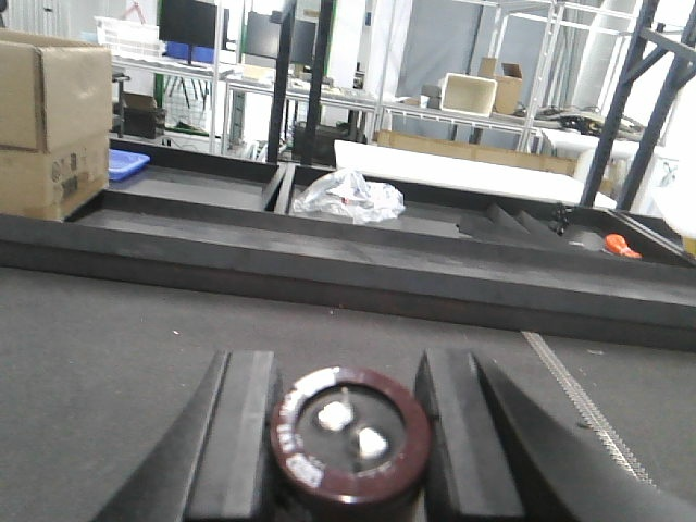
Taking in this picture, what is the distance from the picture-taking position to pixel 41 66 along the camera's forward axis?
672 mm

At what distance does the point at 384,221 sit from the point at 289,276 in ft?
2.426

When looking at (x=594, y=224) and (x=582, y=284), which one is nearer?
(x=582, y=284)

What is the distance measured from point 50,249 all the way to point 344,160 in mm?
1334

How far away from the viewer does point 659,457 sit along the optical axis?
0.577 metres

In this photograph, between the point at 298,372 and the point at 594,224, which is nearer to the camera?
the point at 298,372

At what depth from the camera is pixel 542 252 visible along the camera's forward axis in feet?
3.470

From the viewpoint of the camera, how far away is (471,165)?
2.228 m

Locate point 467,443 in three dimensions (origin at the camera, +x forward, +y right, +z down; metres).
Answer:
(0.086, 0.019, 0.032)

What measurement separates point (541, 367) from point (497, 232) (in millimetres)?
807

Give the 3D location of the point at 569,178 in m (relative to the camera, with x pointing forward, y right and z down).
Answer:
(2.281, 0.939, -0.270)

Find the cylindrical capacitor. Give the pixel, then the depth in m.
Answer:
(350, 435), 0.086 m

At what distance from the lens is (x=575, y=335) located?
0.805m

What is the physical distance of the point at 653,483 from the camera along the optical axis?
537 millimetres

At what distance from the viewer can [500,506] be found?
0.076m

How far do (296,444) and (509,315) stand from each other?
75.1 cm

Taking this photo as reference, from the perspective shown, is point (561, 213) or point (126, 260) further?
point (561, 213)

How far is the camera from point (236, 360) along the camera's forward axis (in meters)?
0.107
